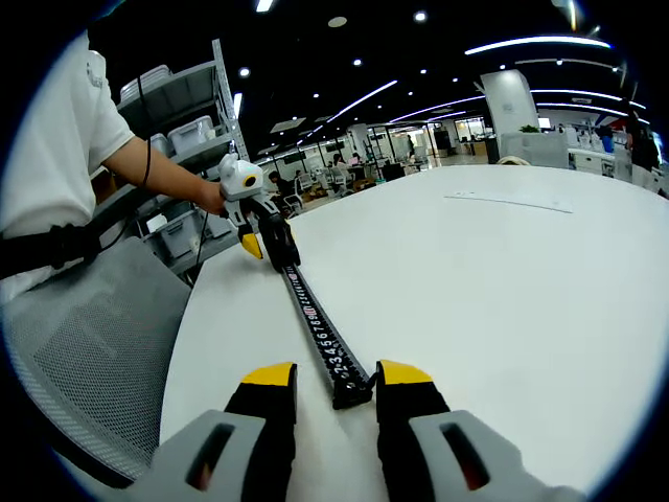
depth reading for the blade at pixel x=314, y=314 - 0.20 m
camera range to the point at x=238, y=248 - 0.60 m
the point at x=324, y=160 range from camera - 5.38 m
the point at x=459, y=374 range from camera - 0.11 m
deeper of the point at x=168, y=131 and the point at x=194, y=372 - the point at x=168, y=131
